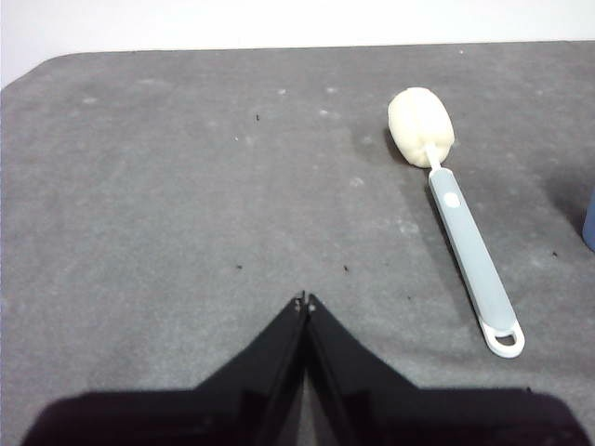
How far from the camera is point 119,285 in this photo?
0.274m

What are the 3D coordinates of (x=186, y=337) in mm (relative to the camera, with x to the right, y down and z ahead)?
(-67, 65, 241)

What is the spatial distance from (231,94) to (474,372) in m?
0.440

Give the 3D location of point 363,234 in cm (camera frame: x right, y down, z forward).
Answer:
(4.4, 0.8, 31.2)

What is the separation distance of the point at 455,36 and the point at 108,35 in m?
0.551

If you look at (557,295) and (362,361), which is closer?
(362,361)

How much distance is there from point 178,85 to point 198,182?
25.3 cm

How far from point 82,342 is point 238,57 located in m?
0.536

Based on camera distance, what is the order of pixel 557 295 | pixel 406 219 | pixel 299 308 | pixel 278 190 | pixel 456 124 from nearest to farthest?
pixel 299 308 → pixel 557 295 → pixel 406 219 → pixel 278 190 → pixel 456 124

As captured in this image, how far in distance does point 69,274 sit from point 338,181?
0.219 meters

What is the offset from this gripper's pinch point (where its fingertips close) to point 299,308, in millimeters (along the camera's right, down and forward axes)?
(-1, -3, -14)

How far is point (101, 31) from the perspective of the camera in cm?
66.2

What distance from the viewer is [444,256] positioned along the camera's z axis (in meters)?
0.292

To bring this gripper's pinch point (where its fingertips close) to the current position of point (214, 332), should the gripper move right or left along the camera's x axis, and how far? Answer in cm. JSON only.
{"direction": "left", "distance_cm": 5.2}

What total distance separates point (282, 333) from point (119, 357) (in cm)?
16.7

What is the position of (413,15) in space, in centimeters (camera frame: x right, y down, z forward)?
(17.0, -32.6, 66.4)

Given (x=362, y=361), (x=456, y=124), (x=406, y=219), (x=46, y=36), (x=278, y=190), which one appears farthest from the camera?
(x=46, y=36)

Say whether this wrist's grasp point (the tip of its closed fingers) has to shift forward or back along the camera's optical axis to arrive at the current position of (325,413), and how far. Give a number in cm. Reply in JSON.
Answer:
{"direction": "back", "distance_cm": 4.1}

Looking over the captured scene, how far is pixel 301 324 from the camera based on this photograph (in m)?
0.110

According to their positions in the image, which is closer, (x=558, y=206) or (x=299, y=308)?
(x=299, y=308)

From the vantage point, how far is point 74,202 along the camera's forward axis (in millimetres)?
351

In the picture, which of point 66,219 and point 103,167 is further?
point 103,167

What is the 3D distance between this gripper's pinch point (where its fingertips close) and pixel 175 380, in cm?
12.2

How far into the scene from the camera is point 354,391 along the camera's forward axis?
0.070 m

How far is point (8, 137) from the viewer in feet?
1.483

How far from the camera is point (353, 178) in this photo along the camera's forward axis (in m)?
0.375

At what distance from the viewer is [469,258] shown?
0.269 meters
